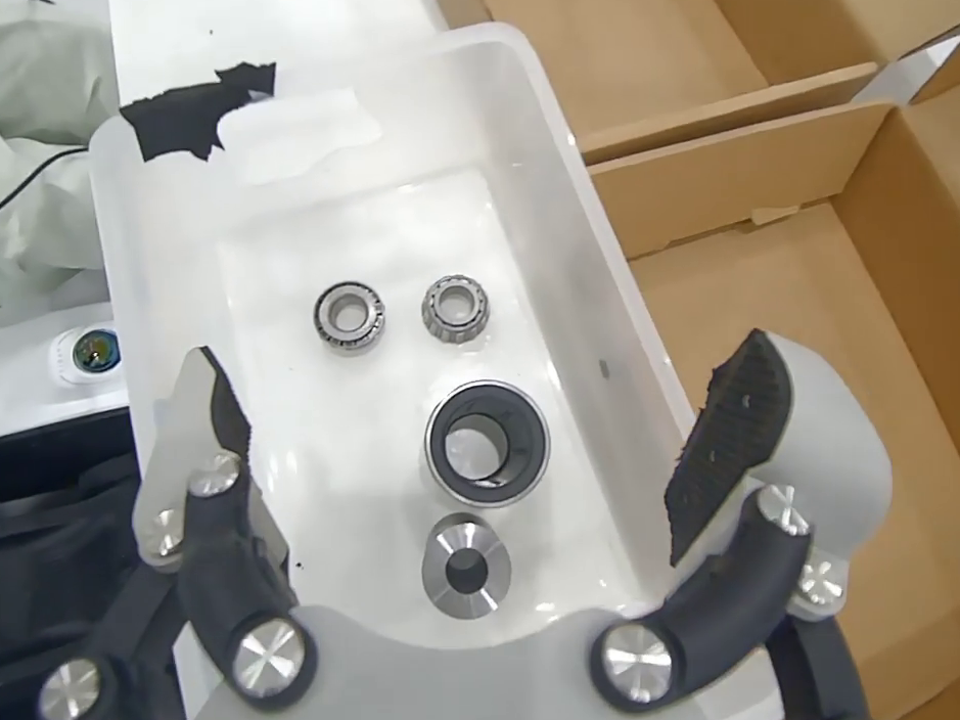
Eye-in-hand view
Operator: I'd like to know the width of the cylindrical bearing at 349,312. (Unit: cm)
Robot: It measures about 3.8 centimeters.
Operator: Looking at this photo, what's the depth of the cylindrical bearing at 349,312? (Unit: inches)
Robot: Roughly 10.7 inches from the viewpoint.
